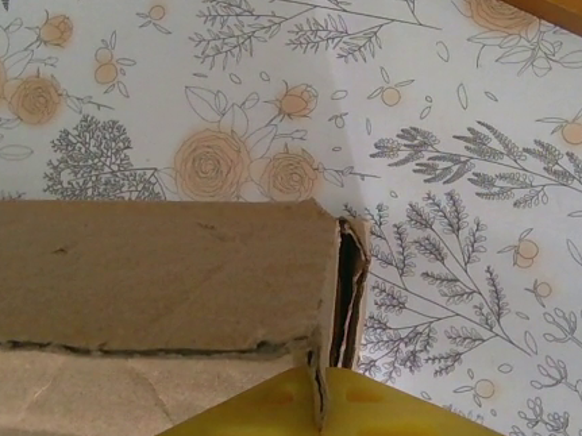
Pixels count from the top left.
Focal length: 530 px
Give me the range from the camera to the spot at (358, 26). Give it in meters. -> I'd say 0.262m.
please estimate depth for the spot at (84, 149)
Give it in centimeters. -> It's roughly 28.5cm from the lens.
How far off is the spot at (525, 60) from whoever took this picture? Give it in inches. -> 9.8in from the camera.
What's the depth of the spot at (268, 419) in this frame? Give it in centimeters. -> Estimated at 7.5cm.
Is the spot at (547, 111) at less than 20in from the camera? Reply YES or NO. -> YES
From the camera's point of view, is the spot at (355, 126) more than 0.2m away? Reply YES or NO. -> YES
